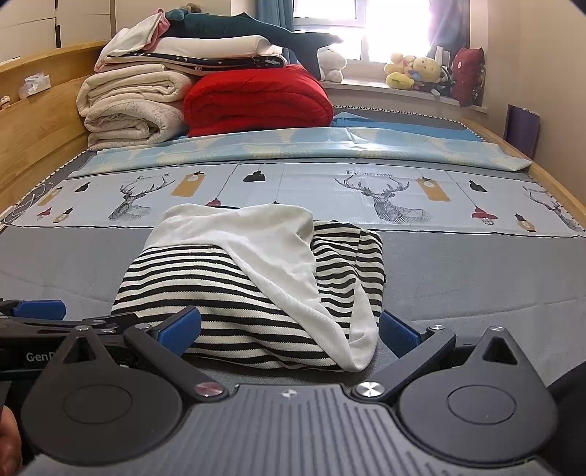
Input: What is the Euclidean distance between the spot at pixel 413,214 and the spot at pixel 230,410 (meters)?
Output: 0.575 m
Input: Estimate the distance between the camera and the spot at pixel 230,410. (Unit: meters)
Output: 0.051 m
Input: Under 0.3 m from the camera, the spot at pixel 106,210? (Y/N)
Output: N
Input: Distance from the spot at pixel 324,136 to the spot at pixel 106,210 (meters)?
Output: 0.752 m
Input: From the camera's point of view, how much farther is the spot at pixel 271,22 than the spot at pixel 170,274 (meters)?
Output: 1.195 m
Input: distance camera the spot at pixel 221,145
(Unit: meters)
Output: 0.903 m
